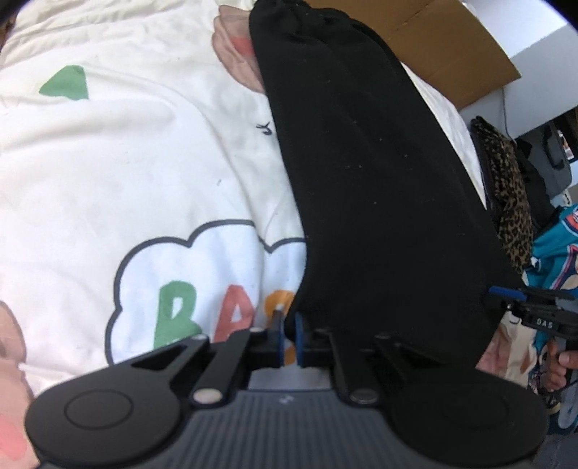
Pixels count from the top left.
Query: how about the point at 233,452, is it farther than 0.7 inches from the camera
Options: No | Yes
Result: Yes
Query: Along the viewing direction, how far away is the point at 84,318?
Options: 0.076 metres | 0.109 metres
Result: 0.109 metres
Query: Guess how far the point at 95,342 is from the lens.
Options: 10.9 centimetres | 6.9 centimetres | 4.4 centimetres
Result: 10.9 centimetres
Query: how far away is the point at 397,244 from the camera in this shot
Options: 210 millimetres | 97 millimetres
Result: 210 millimetres
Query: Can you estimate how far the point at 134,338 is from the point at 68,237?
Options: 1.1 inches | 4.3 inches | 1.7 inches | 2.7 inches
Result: 2.7 inches
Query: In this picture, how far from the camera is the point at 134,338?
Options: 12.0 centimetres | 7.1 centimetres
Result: 12.0 centimetres
